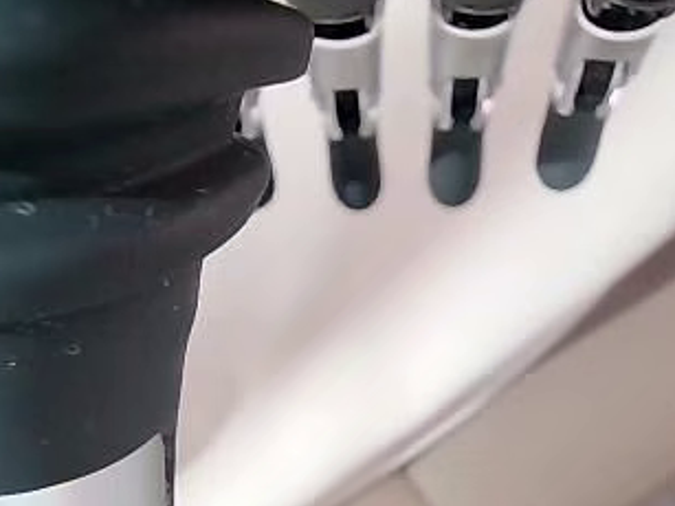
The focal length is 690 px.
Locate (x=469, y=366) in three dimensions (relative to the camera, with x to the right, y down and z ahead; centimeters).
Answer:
(6.6, 5.6, 34.1)

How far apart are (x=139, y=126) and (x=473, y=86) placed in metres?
0.128

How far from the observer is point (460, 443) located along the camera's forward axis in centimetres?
35.4

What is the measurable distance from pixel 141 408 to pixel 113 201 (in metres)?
0.021

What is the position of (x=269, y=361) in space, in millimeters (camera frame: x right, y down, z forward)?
(-30, 47, 299)

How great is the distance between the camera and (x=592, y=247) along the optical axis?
335mm

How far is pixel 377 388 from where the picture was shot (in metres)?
0.329

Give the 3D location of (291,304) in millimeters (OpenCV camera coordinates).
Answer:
(-19, 22, 290)

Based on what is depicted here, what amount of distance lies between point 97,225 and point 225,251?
214 millimetres

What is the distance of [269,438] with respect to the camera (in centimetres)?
31.8

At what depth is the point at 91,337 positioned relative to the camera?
5.7 cm

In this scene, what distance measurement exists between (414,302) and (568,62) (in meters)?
0.169

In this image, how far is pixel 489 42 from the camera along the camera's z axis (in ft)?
0.515

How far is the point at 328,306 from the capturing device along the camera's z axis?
0.978 ft

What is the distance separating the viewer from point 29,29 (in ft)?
0.144

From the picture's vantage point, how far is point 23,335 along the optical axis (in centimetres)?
5.4

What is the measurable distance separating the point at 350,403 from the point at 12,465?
27.5 centimetres
